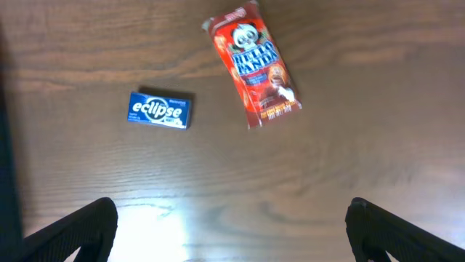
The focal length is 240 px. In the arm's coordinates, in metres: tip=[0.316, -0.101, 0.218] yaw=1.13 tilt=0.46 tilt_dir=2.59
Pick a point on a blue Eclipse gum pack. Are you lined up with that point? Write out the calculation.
Blue Eclipse gum pack: at (154, 110)
Where the gripper would land: (221, 159)
Offset right in the image ≈ -0.087 m
Offset up in the image ≈ 0.064 m
Image right, in the arm's axes = (cos(yaw), sin(yaw)) = (cos(1.13), sin(1.13)) = (0.427, 0.904)
Image up, in the arm's axes = (-sin(yaw), cos(yaw)) = (-0.904, 0.427)
Move = offset right × image right + offset up × image up = -0.087 × (0.427, 0.904) + 0.064 × (-0.904, 0.427) = (-0.095, -0.051) m
New position = tip + move = (0.316, -0.101) + (-0.095, -0.051) = (0.221, -0.152) m
Length of the move = √((-0.095)² + (-0.051)²) = 0.108 m
Lined up (within 0.02 m)? 0.108 ≥ 0.02, so no
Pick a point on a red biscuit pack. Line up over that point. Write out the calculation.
Red biscuit pack: at (236, 29)
Where the gripper would land: (221, 159)
Offset right in the image ≈ 0.015 m
Offset up in the image ≈ 0.158 m
Image right, in the arm's axes = (cos(yaw), sin(yaw)) = (cos(1.13), sin(1.13)) = (0.427, 0.904)
Image up, in the arm's axes = (-sin(yaw), cos(yaw)) = (-0.904, 0.427)
Move = offset right × image right + offset up × image up = 0.015 × (0.427, 0.904) + 0.158 × (-0.904, 0.427) = (-0.136, 0.081) m
New position = tip + move = (0.316, -0.101) + (-0.136, 0.081) = (0.180, -0.020) m
Length of the move = √((-0.136)² + 0.081²) = 0.158 m
Lined up already (within 0.02 m)? 0.158 ≥ 0.02, so no
